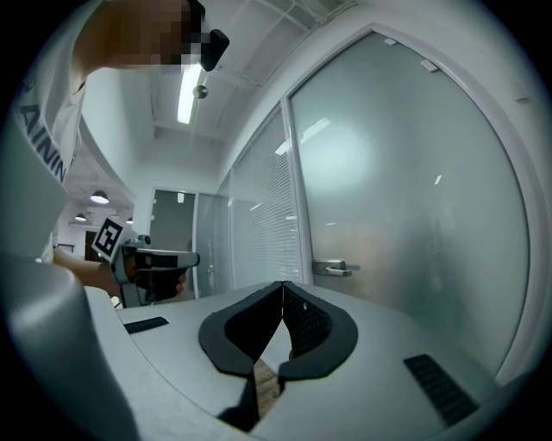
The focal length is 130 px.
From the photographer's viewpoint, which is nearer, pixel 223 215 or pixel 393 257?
pixel 393 257

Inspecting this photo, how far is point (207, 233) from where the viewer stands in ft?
7.379

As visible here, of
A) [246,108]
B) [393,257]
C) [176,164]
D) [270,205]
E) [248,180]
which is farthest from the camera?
[176,164]

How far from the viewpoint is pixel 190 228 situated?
2119 mm

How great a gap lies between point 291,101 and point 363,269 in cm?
118.6

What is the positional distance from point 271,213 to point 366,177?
581 mm

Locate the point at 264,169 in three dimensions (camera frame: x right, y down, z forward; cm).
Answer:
(-11.3, -37.2, 97.2)

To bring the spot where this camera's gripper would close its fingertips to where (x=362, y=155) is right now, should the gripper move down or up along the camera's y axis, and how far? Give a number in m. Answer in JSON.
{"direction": "up", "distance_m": 0.295}

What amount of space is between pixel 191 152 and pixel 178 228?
5.237 feet

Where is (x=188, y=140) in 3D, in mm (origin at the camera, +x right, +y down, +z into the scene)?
(-1976, -1672, 2272)

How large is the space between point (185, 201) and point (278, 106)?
2.246m

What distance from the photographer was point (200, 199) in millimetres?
2297

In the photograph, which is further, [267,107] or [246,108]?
[246,108]

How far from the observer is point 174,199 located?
2.031 m

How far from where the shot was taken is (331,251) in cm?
52.2

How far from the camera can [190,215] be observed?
2.156m

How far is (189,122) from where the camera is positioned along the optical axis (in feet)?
4.409

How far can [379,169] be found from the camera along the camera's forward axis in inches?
14.99

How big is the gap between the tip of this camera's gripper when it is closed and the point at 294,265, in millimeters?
577

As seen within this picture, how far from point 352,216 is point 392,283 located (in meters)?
0.278

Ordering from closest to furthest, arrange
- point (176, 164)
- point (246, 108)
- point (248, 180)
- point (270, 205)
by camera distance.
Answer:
1. point (270, 205)
2. point (248, 180)
3. point (246, 108)
4. point (176, 164)

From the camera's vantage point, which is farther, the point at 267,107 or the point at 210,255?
the point at 210,255

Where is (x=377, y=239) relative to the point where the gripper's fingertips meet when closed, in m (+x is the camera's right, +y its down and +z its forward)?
(0.342, 0.025, 0.273)

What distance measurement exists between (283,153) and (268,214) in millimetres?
415

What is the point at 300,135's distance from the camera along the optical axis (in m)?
0.723

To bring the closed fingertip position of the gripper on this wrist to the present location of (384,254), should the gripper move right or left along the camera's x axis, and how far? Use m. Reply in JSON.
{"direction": "right", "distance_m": 0.356}

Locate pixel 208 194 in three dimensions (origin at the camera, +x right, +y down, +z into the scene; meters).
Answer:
(-1.395, -0.454, 2.372)
